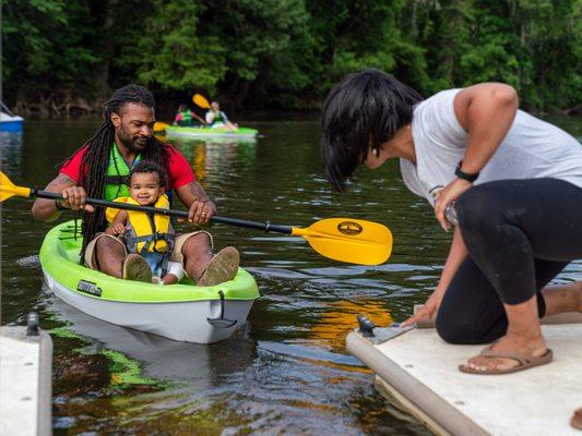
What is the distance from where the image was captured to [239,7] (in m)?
33.1

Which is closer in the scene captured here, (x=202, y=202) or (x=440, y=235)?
(x=202, y=202)

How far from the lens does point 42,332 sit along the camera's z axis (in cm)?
349

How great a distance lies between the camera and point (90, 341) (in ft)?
15.1

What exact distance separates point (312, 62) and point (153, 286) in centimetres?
3376

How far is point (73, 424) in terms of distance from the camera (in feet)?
11.1

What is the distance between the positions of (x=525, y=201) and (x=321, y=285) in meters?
3.15

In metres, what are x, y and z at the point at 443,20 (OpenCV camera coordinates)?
(6.75, -8.76, 41.96)

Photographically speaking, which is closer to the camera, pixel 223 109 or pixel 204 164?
pixel 204 164

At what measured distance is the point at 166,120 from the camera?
30.8m

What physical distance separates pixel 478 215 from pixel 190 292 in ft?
6.11

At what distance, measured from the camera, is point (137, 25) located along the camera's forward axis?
111 feet

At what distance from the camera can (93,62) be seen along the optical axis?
109ft

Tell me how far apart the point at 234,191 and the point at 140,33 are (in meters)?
23.7

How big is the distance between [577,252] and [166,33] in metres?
30.9

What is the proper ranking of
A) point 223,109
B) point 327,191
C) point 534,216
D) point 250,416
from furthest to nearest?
1. point 223,109
2. point 327,191
3. point 250,416
4. point 534,216

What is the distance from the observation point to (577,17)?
1773 inches

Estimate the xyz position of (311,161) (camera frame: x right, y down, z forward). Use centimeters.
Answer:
(35, -94, 1587)

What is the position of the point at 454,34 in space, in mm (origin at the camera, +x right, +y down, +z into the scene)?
(7377, -8287, 42766)

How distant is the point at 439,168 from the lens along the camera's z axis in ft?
10.3

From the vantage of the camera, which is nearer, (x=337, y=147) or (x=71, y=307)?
(x=337, y=147)

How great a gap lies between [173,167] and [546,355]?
279 cm

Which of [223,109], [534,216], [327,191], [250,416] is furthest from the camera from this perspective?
[223,109]
